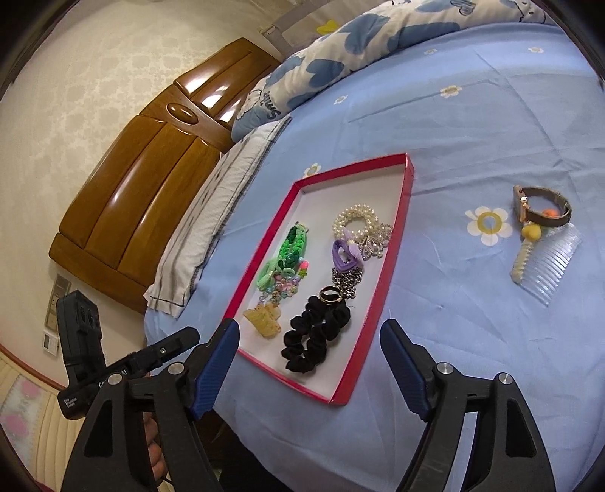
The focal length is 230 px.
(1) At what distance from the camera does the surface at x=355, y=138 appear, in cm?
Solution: 38.7
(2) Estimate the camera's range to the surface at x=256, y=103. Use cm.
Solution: 80.3
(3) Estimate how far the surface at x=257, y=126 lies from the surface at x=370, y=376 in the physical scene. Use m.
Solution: 0.968
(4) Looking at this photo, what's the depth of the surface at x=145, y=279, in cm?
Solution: 77.2
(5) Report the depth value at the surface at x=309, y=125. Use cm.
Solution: 58.6
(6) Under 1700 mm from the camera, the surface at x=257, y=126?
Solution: Yes.
